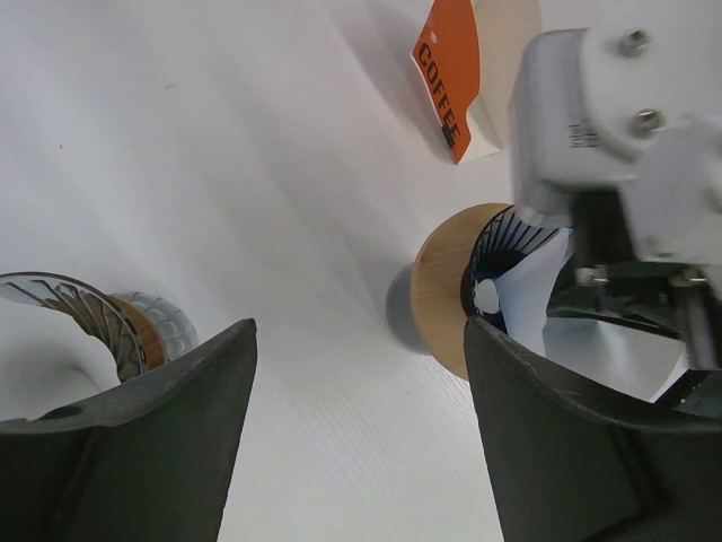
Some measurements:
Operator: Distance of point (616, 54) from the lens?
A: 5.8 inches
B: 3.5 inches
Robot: B
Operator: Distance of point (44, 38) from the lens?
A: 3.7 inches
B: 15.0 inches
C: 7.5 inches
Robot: B
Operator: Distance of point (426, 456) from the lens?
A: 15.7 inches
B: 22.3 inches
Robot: A
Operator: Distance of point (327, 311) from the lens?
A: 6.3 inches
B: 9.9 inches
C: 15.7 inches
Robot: C
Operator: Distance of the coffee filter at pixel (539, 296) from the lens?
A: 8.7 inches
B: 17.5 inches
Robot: A
